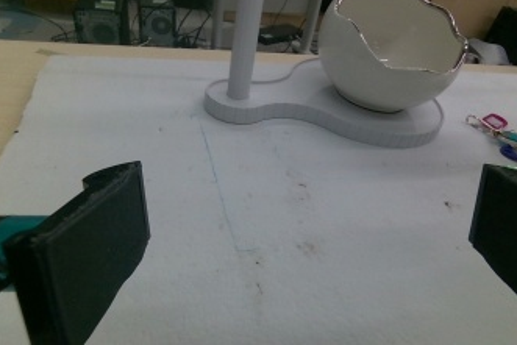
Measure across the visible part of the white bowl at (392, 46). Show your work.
Real size: about 12.3 cm
Edge pixels: (329, 5), (443, 88)
Size in the image = sqrt((443 - 329)^2 + (88 - 5)^2) = 141 px
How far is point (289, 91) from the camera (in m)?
0.330
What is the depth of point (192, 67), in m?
0.365
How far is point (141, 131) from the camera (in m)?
0.264
